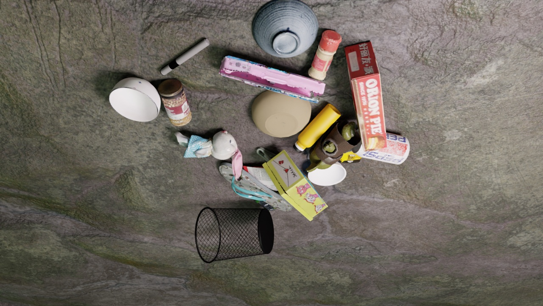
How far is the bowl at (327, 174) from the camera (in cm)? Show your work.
Edge pixels: (310, 181), (345, 170)
Physical span ≈ 10.9 cm
Span in pixels = √((345 - 310)² + (181 - 170)²) = 37 px
Focal length ≈ 390 px
Distance from the camera = focal length · physical span / span in pixels = 390 · 10.9 / 37 = 114.9 cm
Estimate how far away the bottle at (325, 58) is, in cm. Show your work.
Edge pixels: (334, 30), (313, 78)
Physical span ≈ 11.2 cm
Span in pixels = √((334 - 313)² + (78 - 30)²) = 52 px
Distance from the camera = focal length · physical span / span in pixels = 390 · 11.2 / 52 = 84.0 cm
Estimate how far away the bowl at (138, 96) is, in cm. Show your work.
Edge pixels: (108, 99), (160, 99)
Physical span ≈ 12.1 cm
Span in pixels = 160 - 108 = 52 px
Distance from the camera = focal length · physical span / span in pixels = 390 · 12.1 / 52 = 90.8 cm
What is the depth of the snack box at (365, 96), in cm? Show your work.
Edge pixels: (357, 43), (376, 150)
Physical span ≈ 24.6 cm
Span in pixels = √((376 - 357)² + (150 - 43)²) = 109 px
Distance from the camera = focal length · physical span / span in pixels = 390 · 24.6 / 109 = 88.0 cm
